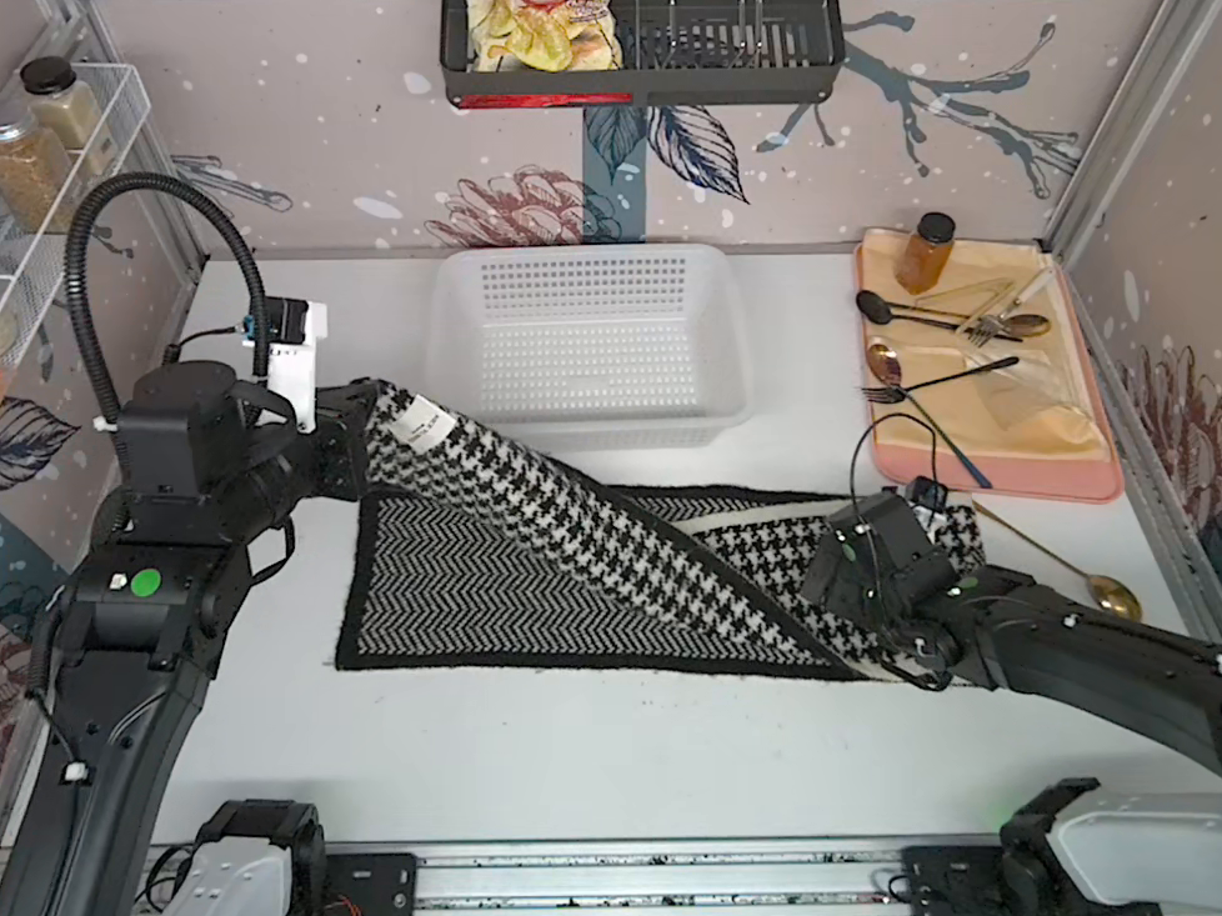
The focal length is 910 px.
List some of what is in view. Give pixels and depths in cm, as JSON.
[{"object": "copper spoon on tray", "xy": [881, 360], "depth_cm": 108.1}, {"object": "black spoon on tray", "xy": [871, 306], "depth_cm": 115.0}, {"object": "iridescent spoon on tray", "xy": [1018, 321], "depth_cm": 113.1}, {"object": "beige cutting board", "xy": [992, 355], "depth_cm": 111.1}, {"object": "amber bottle on tray", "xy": [922, 260], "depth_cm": 114.6}]
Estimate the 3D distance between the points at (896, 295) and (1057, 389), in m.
0.22
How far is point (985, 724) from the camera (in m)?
0.84
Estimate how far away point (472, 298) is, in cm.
111.7
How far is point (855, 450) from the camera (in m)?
0.73
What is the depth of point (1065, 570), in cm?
93.2
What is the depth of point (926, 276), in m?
1.16
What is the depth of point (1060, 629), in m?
0.58
